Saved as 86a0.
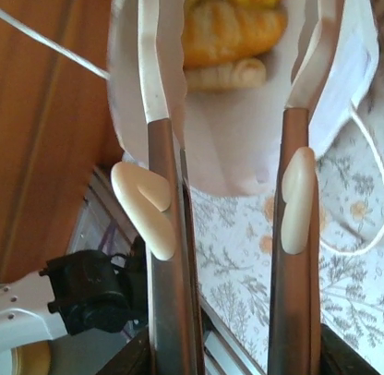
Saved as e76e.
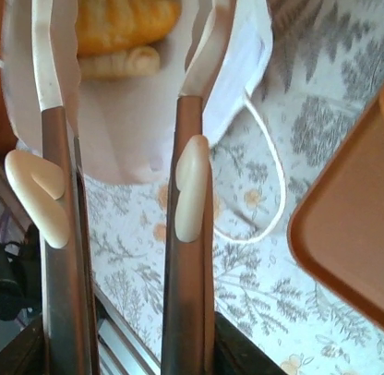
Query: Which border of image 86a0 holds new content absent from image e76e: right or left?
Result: Left.
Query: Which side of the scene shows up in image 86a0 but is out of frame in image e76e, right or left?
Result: Left.
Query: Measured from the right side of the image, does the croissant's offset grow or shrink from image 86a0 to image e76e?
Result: Grow.
